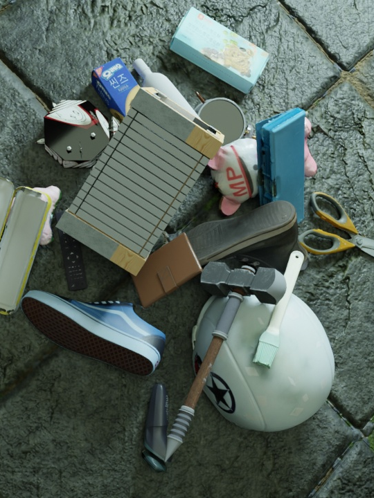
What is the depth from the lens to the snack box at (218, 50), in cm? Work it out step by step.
Edges: (177, 26), (259, 75)
True size across the line of sight ≈ 18.1 cm
Size in the image = √((259 − 177)² + (75 − 26)²) = 96 px
Focal length ≈ 640 px
Depth = focal length × true size / size in the image = 640 × 18.1 / 96 = 120.7 cm
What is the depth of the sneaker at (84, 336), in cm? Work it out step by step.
Edges: (22, 298), (163, 351)
True size across the line of sight ≈ 24.9 cm
Size in the image = √((163 − 22)² + (351 − 298)²) = 151 px
Depth = focal length × true size / size in the image = 640 × 24.9 / 151 = 105.5 cm
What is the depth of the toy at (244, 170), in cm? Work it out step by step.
Edges: (212, 177), (311, 130)
True size across the line of sight ≈ 19.9 cm
Size in the image = √((311 − 212)² + (177 − 130)²) = 110 px
Depth = focal length × true size / size in the image = 640 × 19.9 / 110 = 115.8 cm
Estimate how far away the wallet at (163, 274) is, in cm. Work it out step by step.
Edges: (136, 291), (194, 252)
True size across the line of sight ≈ 11.8 cm
Size in the image = √((194 − 136)² + (291 − 252)²) = 70 px
Depth = focal length × true size / size in the image = 640 × 11.8 / 70 = 107.9 cm
